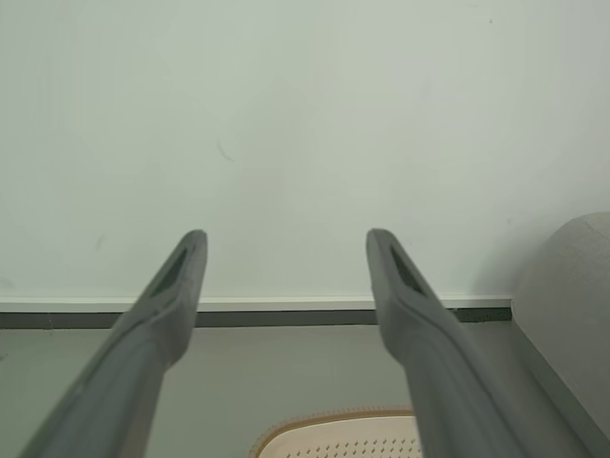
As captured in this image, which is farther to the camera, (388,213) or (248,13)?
(388,213)

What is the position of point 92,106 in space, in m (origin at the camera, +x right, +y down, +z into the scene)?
(-0.300, -0.173, 0.548)

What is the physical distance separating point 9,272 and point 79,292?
114mm

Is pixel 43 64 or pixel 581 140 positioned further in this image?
pixel 581 140

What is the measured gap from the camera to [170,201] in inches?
24.88

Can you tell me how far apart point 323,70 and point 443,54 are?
184 mm

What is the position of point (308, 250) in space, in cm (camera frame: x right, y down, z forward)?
(0.5, 3.9, 72.4)

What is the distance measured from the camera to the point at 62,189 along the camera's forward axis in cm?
58.9

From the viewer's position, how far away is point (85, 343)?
677 mm

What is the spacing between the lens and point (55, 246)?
0.63 metres

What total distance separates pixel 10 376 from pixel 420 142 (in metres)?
0.76

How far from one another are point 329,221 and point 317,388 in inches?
11.24

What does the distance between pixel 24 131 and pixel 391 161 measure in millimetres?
558

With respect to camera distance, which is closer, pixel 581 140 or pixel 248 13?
pixel 248 13

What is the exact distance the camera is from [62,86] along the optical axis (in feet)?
1.74

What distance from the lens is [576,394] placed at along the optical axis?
1.939ft

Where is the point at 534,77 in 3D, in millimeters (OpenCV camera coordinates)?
(367, -242, 656)

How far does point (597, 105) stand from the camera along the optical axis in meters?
0.70

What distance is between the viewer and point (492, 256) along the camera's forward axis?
0.81 meters

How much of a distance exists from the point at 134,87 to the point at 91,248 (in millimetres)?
272

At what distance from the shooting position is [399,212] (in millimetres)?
723
